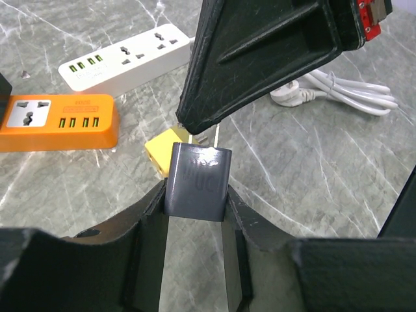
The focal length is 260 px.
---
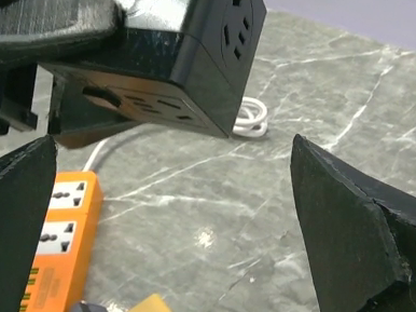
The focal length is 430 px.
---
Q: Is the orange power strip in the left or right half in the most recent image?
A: left
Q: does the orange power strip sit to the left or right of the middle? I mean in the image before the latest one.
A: left
